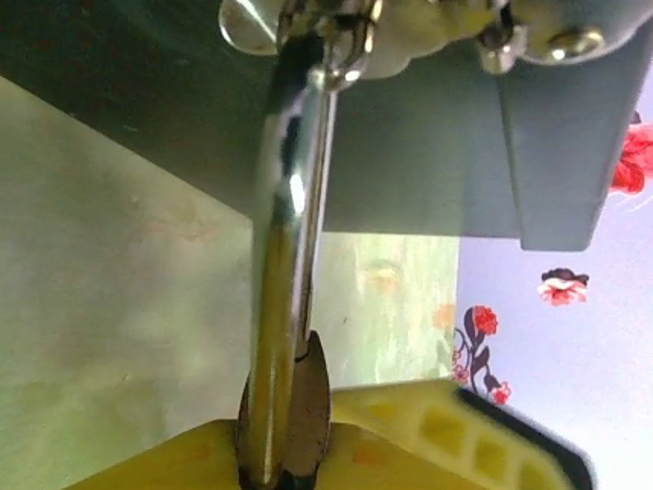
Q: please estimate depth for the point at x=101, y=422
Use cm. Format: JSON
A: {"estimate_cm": 11}
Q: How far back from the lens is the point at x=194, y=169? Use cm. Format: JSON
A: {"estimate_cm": 12}
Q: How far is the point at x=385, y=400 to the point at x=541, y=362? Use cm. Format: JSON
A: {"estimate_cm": 53}
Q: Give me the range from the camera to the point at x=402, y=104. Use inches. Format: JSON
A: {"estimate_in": 3}
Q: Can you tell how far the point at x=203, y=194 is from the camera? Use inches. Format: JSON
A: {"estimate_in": 6}
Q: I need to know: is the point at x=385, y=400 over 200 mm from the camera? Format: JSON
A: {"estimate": false}
